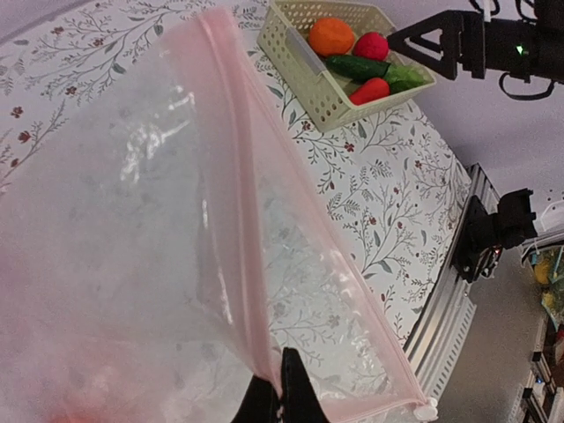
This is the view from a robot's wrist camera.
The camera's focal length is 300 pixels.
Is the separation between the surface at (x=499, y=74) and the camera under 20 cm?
No
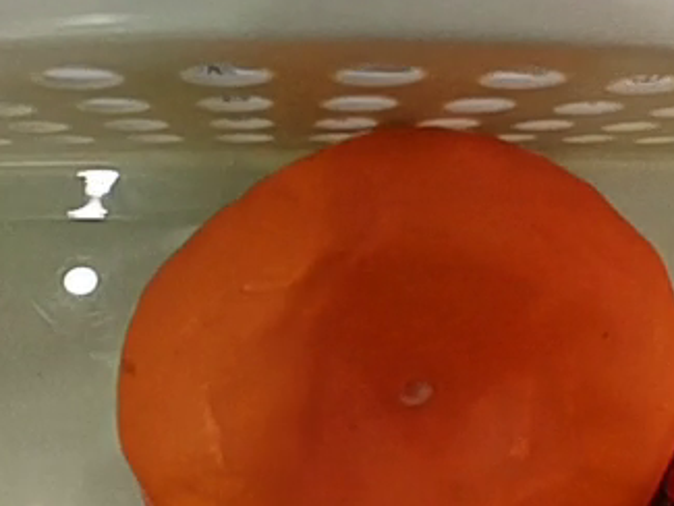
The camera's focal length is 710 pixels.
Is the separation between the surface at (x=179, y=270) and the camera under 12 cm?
Yes
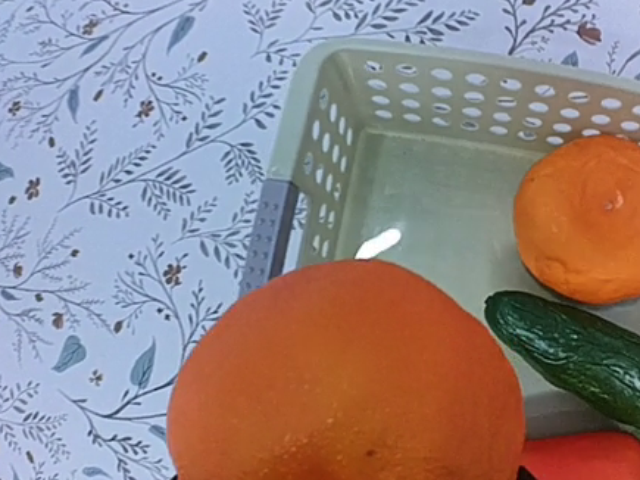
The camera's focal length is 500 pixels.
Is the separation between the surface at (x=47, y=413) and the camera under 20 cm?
No
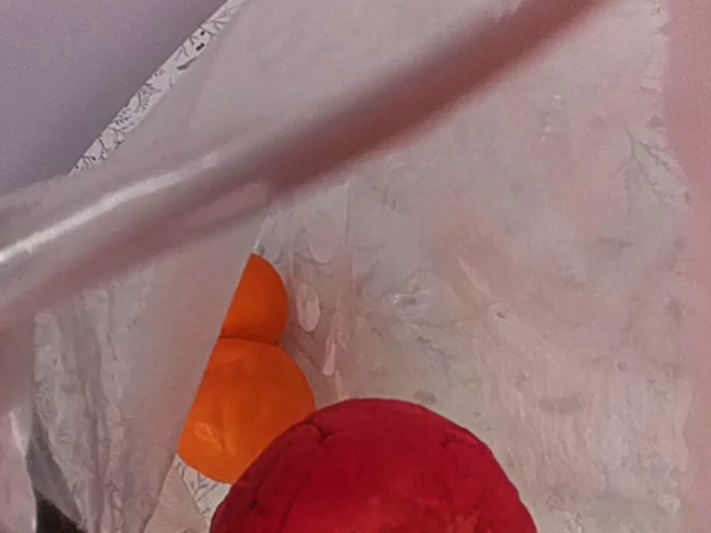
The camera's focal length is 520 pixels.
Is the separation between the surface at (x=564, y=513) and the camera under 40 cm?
Yes
